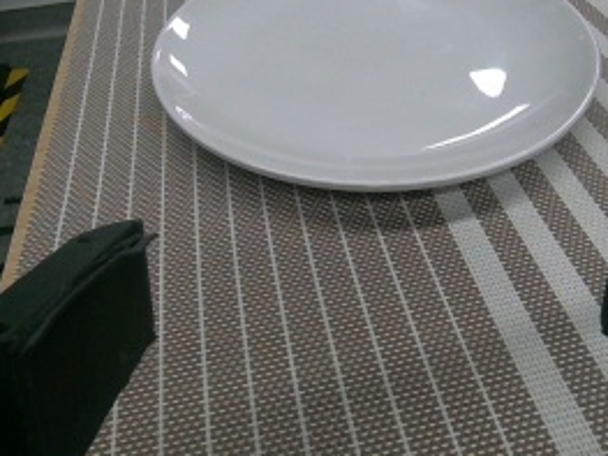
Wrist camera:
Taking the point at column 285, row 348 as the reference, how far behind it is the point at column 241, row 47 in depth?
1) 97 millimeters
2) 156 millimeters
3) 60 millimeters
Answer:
1) 97 millimeters
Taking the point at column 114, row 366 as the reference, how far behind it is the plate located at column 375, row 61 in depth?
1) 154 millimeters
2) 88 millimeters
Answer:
1) 154 millimeters
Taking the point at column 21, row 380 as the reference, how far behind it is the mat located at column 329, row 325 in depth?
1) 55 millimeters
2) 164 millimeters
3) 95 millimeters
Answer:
3) 95 millimeters
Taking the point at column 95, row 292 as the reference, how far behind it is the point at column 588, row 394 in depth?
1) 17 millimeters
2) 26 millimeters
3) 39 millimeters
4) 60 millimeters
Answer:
4) 60 millimeters
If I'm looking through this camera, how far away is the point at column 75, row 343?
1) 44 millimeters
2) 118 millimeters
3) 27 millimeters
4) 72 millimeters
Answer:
4) 72 millimeters
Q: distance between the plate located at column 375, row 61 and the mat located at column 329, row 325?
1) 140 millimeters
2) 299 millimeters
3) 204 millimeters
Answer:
1) 140 millimeters
